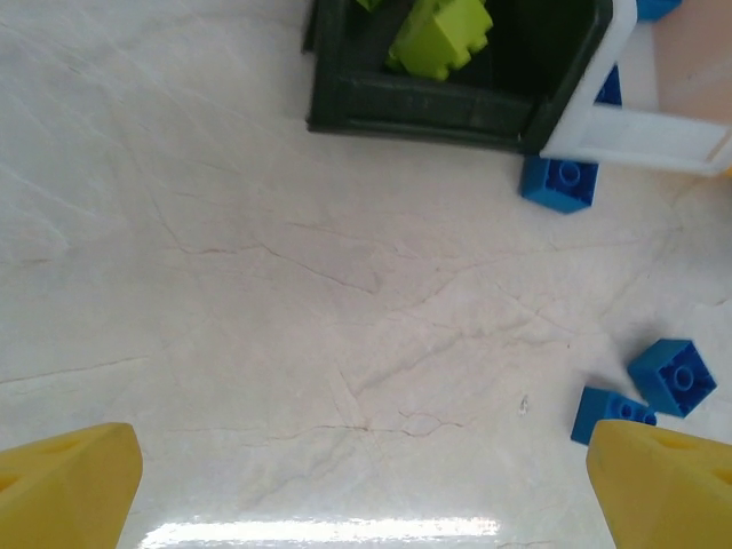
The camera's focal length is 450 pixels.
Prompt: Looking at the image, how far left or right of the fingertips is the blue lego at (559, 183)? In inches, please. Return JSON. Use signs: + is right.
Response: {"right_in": 4.2}

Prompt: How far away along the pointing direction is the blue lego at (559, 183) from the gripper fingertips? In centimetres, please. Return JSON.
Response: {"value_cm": 16.7}

